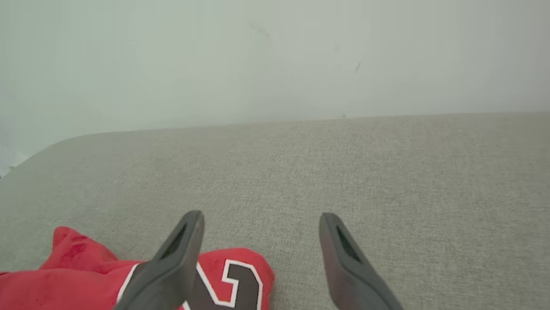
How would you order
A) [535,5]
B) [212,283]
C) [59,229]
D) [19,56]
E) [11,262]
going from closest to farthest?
[212,283]
[59,229]
[11,262]
[535,5]
[19,56]

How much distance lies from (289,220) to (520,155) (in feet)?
0.670

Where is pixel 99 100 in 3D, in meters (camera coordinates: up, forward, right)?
(0.137, 0.745, -0.442)

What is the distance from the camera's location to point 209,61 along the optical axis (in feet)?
1.939

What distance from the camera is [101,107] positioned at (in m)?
0.755

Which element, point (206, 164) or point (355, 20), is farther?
point (355, 20)

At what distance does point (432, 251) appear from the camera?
0.629 ft

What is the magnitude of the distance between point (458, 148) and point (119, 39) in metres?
0.642

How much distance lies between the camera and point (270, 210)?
250 millimetres

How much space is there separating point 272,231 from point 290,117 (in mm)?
409

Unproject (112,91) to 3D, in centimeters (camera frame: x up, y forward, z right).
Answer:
(15.2, 71.4, -39.2)

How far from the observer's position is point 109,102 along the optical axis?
2.416ft

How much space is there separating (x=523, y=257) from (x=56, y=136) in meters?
1.090

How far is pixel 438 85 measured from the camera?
0.502 meters

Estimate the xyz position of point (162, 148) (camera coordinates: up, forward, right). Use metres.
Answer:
(0.008, 0.397, -0.151)

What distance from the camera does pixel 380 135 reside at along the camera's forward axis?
32.5 cm

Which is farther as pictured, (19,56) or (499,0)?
(19,56)

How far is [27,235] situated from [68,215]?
0.153 ft

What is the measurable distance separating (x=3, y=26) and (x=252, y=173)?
0.807 metres

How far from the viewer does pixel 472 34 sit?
44.7cm

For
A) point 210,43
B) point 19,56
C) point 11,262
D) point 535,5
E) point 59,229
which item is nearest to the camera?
point 59,229

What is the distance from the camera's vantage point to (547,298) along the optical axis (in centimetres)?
15.6

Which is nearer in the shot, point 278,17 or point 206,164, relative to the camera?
point 206,164
